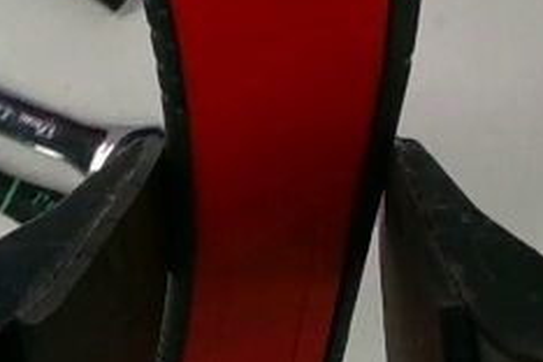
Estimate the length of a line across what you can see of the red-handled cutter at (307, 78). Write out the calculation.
Real size ≈ 3.3 cm
Endpoints: (163, 89), (406, 71)
Size in the image = √((406 - 163)² + (89 - 71)²) = 244 px
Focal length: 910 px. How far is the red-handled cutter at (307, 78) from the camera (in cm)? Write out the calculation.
Depth = focal length · real size / size in the image = 910 · 3.3 / 244 = 12.3 cm
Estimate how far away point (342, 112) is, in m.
0.123
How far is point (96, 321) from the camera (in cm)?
9.6
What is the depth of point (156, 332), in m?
0.134
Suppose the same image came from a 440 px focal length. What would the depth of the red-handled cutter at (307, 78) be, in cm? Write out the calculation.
Depth = focal length · real size / size in the image = 440 · 3.3 / 244 = 6.0 cm
